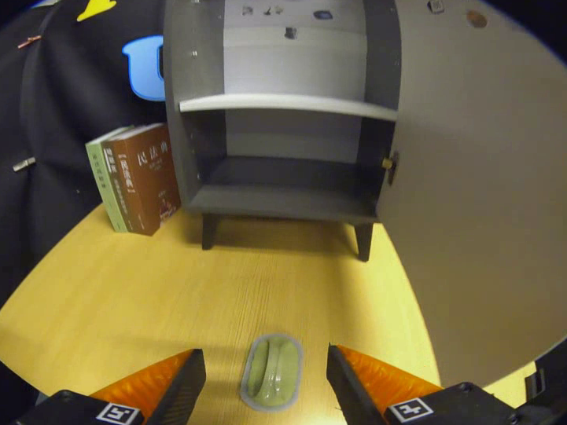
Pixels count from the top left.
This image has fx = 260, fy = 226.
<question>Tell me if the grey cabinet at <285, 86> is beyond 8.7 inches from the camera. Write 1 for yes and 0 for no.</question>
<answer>1</answer>
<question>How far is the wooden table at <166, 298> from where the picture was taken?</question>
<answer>around 14.3 inches</answer>
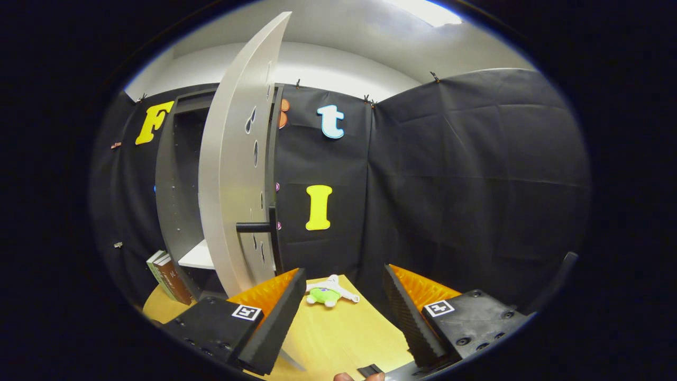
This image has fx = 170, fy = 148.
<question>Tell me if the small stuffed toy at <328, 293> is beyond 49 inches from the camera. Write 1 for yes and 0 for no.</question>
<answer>0</answer>
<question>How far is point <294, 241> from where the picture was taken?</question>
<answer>around 44.2 inches</answer>
